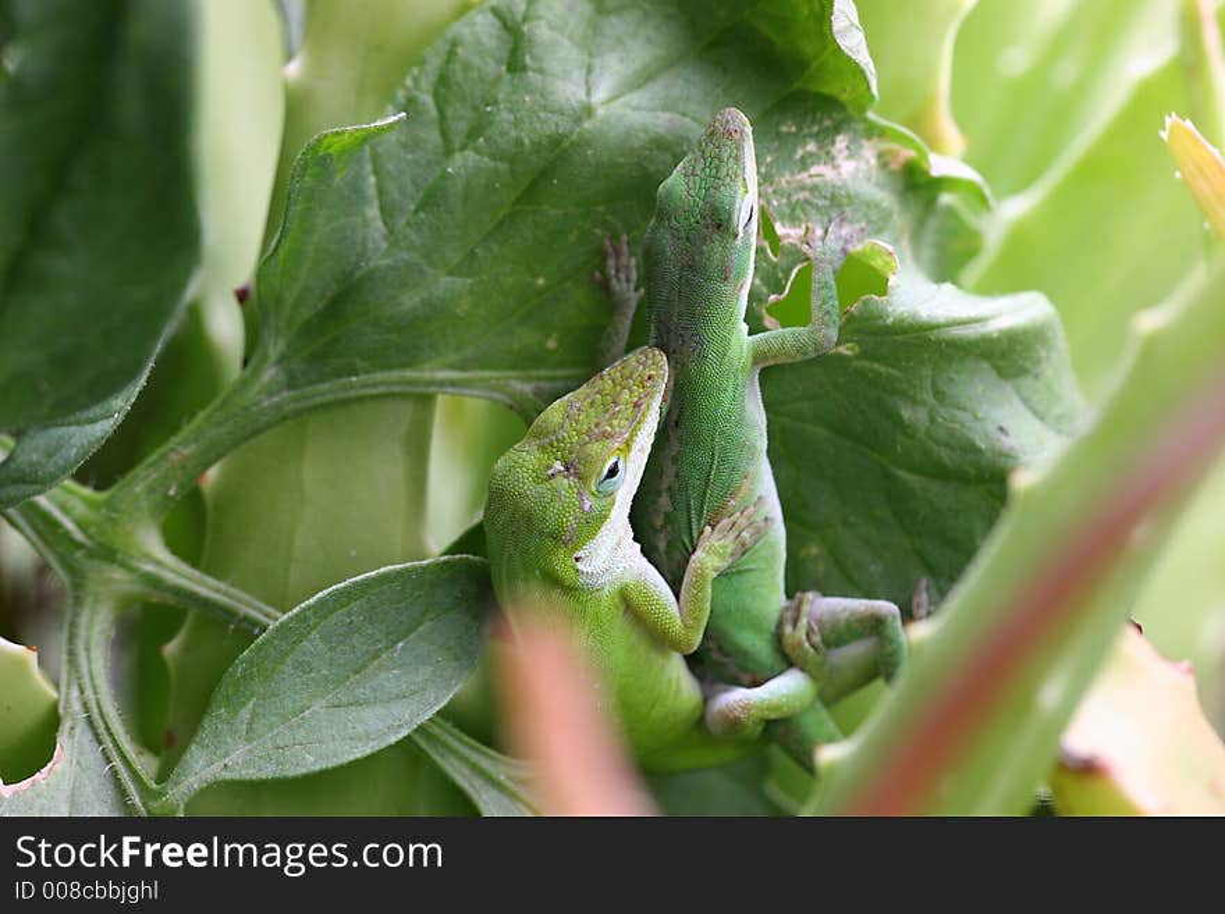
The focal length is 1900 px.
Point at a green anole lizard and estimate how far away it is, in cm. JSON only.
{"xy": [731, 448], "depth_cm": 18.1}
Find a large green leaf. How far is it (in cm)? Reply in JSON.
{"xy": [891, 367], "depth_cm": 17.2}
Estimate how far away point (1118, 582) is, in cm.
11.8
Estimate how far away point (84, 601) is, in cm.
16.1
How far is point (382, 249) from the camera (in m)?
0.163
